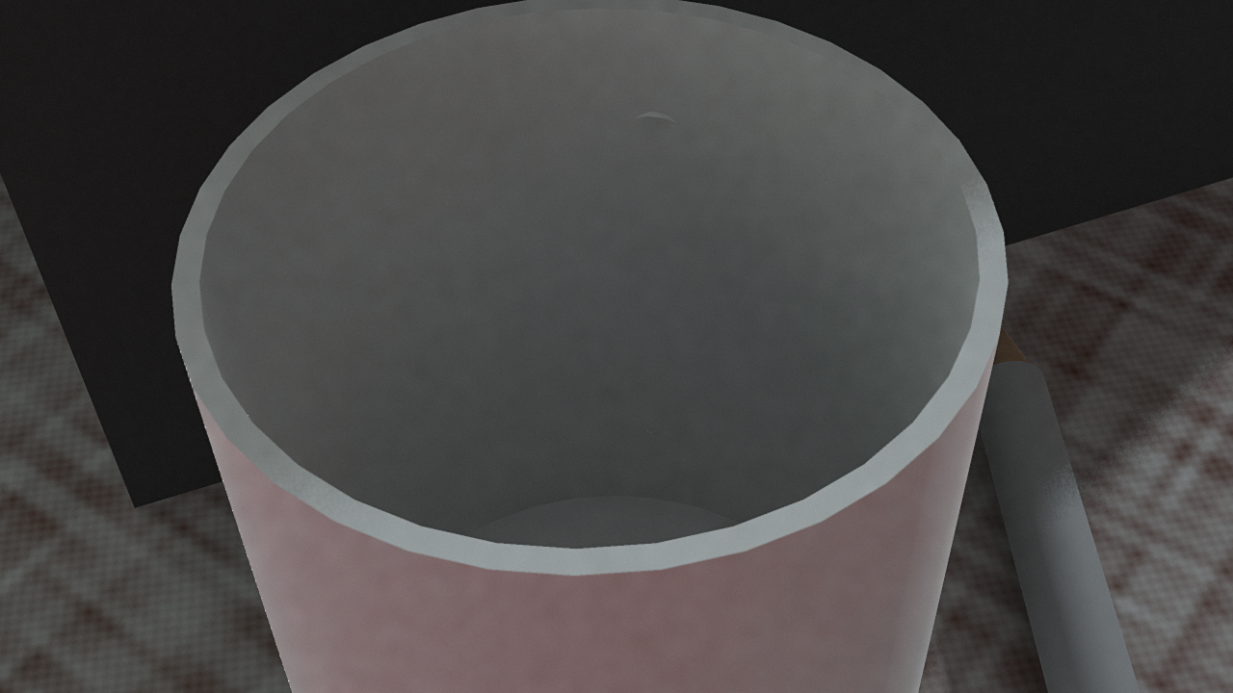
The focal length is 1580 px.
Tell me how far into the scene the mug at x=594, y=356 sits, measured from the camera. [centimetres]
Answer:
25.4 cm
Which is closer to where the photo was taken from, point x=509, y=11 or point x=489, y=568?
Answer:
Point x=489, y=568
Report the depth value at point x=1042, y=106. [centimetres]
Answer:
30.2 cm
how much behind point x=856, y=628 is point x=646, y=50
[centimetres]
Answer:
4.0 cm
